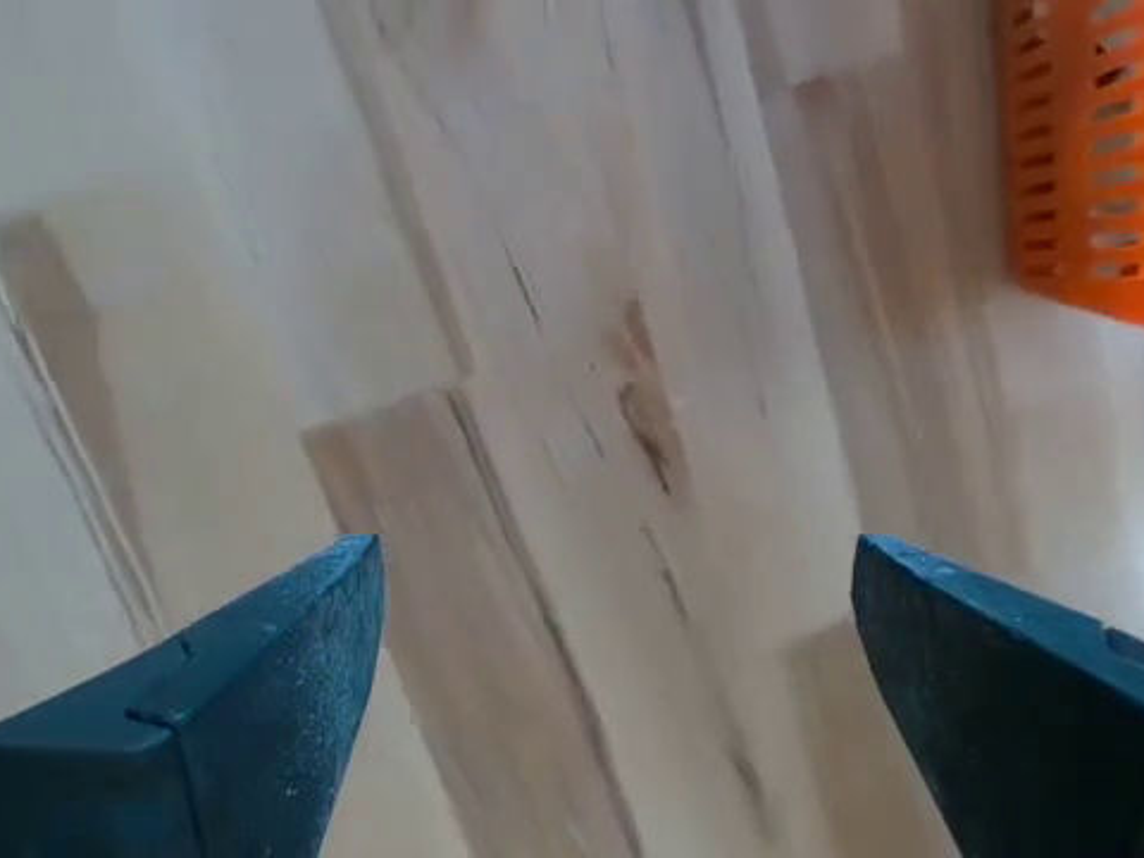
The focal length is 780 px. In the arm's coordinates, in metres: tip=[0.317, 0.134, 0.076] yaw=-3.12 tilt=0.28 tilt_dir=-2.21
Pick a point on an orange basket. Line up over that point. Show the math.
Orange basket: pixel (1092, 51)
Spot straight below the gripper: (535, 459)
Offset right in the picture ~ 0.122 m
Offset up in the picture ~ 0.095 m
Picture right, in the arm's axes = (cos(yaw), sin(yaw)) = (cos(-3.12), sin(-3.12)) = (-1.000, -0.022)
Picture up, in the arm's axes = (-sin(yaw), cos(yaw)) = (0.022, -1.000)
Move = offset right * picture right + offset up * picture up = 0.122 * (-1.000, -0.022) + 0.095 * (0.022, -1.000) = (-0.120, -0.098) m
Goal = tip + move = (0.317, 0.134) + (-0.120, -0.098) = (0.197, 0.036) m
Length of the move = sqrt((-0.120)**2 + (-0.098)**2) = 0.155 m
Lined up before moving (within 0.02 m)? 0.155 >= 0.02, so no
